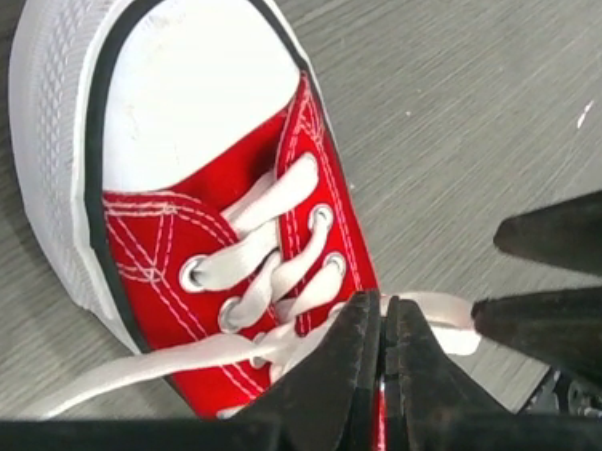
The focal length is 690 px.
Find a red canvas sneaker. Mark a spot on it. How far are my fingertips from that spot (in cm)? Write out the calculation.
Where the fingertips would meet: pixel (375, 304), depth ≈ 14.9 cm
Red canvas sneaker: pixel (180, 170), depth ≈ 15.9 cm
Forward = object depth − fingertip depth = 15.9 − 14.9 = 1.0 cm
Right of the fingertips ≈ -4.5 cm
Down from the fingertips ≈ -3.0 cm
Distance = √(forward² + right² + down²) = √(1.0² + (-4.5)² + (-3.0)²) = 5.5 cm
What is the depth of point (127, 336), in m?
0.179
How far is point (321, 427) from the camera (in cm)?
7.6
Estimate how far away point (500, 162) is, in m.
0.365
